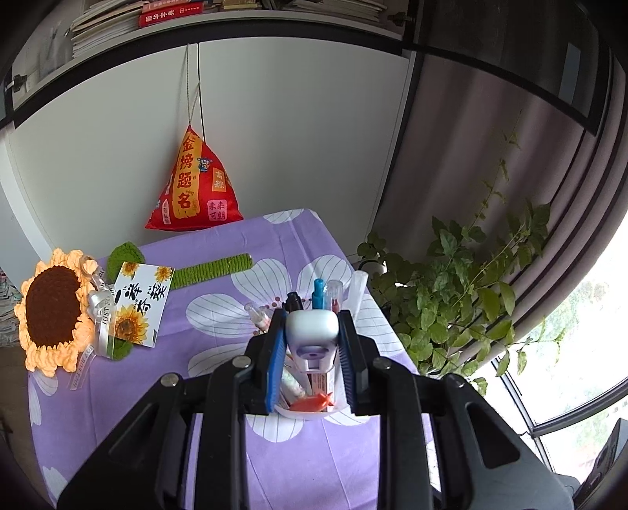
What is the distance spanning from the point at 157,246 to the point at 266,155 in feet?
1.085

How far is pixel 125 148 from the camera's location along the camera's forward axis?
1.143 ft

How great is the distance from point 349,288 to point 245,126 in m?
0.461

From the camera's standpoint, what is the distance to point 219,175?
1.301ft

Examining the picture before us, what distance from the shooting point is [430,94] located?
0.529 metres

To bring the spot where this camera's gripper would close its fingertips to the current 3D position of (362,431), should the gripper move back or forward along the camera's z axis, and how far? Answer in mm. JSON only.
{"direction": "forward", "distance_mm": 65}

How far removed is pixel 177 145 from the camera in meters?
0.412

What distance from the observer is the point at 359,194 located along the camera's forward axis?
760mm

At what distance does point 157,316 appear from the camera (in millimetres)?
233

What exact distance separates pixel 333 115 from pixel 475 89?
0.382 m

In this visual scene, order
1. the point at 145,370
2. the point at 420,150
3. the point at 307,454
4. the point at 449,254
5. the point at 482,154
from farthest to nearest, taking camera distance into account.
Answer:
the point at 420,150
the point at 482,154
the point at 449,254
the point at 145,370
the point at 307,454

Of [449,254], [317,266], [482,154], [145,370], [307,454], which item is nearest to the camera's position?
[307,454]

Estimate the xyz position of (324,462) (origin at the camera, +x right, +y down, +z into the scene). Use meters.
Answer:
(0.009, 0.201, 0.171)

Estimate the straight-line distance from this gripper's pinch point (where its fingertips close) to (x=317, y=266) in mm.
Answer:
209

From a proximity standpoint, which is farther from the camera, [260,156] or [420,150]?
[420,150]

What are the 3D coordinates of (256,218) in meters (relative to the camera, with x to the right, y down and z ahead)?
(-0.098, -0.063, 0.393)

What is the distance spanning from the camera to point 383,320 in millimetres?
290

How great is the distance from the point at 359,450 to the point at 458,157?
0.670m

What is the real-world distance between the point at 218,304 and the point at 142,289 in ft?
0.348

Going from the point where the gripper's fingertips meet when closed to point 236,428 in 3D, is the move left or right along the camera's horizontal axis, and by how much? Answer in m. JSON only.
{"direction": "left", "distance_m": 0.020}

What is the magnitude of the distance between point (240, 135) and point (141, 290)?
384 mm

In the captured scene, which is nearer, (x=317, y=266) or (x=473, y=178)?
(x=317, y=266)

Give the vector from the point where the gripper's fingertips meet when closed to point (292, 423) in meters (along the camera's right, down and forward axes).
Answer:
(-0.023, 0.133, 0.067)

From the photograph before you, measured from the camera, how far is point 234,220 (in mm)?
399

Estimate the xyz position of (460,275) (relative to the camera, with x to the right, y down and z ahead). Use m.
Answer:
(0.262, 0.036, 0.379)

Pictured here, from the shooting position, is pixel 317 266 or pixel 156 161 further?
pixel 156 161

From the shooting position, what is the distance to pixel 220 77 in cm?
35.1
